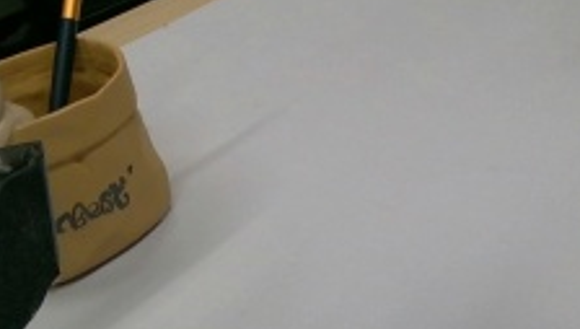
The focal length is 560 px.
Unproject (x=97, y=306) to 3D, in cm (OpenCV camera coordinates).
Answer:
(-7.9, 5.9, 23.1)

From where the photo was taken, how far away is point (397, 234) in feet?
0.78

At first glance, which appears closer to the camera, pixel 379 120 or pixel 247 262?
pixel 247 262

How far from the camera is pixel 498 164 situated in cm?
26.3

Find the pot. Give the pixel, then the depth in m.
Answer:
(91, 161), 0.220 m

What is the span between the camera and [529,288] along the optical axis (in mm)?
209

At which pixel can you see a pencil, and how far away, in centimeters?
[68,3], 24.5 centimeters

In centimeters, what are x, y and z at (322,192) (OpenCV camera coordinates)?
(1.5, 1.3, 26.4)

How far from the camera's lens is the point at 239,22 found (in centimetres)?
41.6

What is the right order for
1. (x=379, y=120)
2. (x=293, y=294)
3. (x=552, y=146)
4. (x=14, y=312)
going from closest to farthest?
(x=14, y=312) < (x=293, y=294) < (x=552, y=146) < (x=379, y=120)

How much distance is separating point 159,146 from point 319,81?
0.336ft

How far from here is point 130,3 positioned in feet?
3.76

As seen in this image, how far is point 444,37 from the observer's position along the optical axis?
35.7 centimetres

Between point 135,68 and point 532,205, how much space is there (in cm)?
26.7

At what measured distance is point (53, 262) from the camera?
0.09m

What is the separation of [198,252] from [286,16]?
0.735 ft

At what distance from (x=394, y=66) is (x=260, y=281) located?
171 millimetres

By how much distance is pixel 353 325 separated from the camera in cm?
20.8

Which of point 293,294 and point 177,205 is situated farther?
point 177,205
